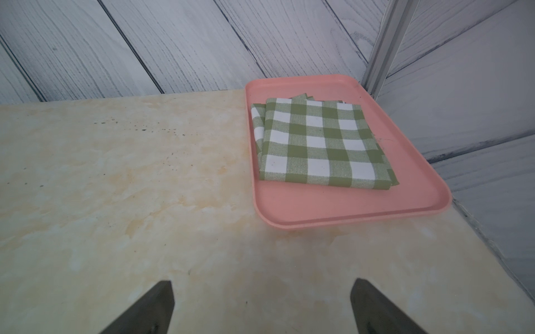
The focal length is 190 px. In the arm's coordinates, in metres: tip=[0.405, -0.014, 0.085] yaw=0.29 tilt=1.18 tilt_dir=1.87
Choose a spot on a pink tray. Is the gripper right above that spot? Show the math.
Pink tray: at (341, 207)
Spot straight below the gripper: (266, 308)
Error right in the picture ≈ 0.081 m
Error up in the picture ≈ 0.085 m
Picture right, in the arm's axes = (cos(yaw), sin(yaw)) = (cos(0.29), sin(0.29)) = (0.958, 0.286)
Picture up, in the arm's axes = (-sin(yaw), cos(yaw)) = (-0.286, 0.958)
Move = error right × picture right + error up × picture up = 0.081 × (0.958, 0.286) + 0.085 × (-0.286, 0.958) = (0.053, 0.105) m
New position = tip + move = (0.405, -0.014) + (0.053, 0.105) = (0.458, 0.091) m
Length of the move = √(0.053² + 0.105²) = 0.118 m
Lined up (within 0.02 m)? 0.118 ≥ 0.02, so no
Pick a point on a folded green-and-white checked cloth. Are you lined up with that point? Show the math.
Folded green-and-white checked cloth: at (321, 144)
Spot straight below the gripper: (266, 308)
Error right in the picture ≈ 0.070 m
Error up in the picture ≈ 0.164 m
Picture right, in the arm's axes = (cos(yaw), sin(yaw)) = (cos(0.29), sin(0.29)) = (0.958, 0.286)
Picture up, in the arm's axes = (-sin(yaw), cos(yaw)) = (-0.286, 0.958)
Move = error right × picture right + error up × picture up = 0.070 × (0.958, 0.286) + 0.164 × (-0.286, 0.958) = (0.020, 0.177) m
New position = tip + move = (0.405, -0.014) + (0.020, 0.177) = (0.425, 0.163) m
Length of the move = √(0.020² + 0.177²) = 0.178 m
Lined up (within 0.02 m)? 0.178 ≥ 0.02, so no
